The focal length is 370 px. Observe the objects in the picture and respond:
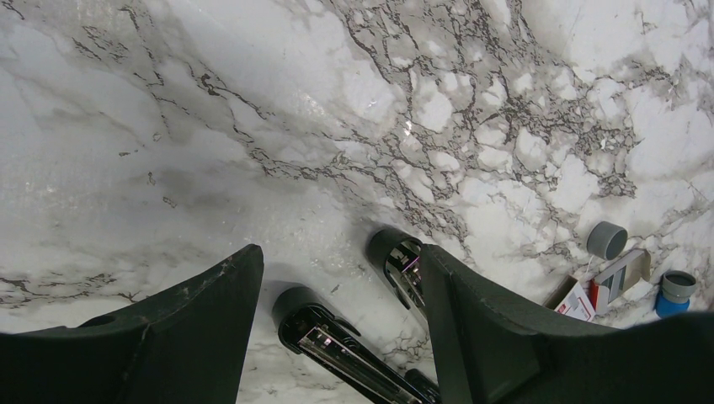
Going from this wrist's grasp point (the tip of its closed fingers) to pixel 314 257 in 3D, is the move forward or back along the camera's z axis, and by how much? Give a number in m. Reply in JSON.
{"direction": "forward", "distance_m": 0.052}

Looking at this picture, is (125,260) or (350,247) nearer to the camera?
(125,260)

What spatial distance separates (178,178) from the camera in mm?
157

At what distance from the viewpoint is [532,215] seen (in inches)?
10.91

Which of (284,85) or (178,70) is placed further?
(284,85)

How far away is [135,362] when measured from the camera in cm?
6.1

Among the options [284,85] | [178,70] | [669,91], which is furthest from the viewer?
[669,91]

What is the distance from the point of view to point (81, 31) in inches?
4.99

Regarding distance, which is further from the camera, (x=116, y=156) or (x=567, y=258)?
(x=567, y=258)

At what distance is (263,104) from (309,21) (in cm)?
4.2

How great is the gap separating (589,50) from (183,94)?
0.840 feet

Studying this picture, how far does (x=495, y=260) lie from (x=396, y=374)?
0.114 m

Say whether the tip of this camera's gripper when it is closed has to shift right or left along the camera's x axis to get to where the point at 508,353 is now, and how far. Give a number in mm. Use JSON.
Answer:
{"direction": "right", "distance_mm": 34}

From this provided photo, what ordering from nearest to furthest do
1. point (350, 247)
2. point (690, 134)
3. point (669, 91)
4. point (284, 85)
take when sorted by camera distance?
point (284, 85) → point (350, 247) → point (669, 91) → point (690, 134)

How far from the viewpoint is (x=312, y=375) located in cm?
23.1

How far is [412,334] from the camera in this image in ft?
0.853

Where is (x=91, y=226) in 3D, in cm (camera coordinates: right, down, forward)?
(-11.1, 0.8, 14.8)

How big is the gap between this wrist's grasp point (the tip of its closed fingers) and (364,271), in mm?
75

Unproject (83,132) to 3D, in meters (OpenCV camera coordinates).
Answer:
(-0.105, -0.028, 0.137)

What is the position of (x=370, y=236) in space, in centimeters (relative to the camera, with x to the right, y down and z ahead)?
(0.6, 1.7, 21.4)

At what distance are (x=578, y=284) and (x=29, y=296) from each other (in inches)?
14.85

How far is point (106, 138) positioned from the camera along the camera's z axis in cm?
14.1

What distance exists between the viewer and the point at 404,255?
0.193 metres

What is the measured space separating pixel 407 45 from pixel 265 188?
102 mm

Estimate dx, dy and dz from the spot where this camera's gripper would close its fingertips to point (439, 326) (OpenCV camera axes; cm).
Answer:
(3.3, 2.0, -3.2)

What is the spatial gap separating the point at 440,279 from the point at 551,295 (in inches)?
10.48

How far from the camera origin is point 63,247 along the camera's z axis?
14.6 cm
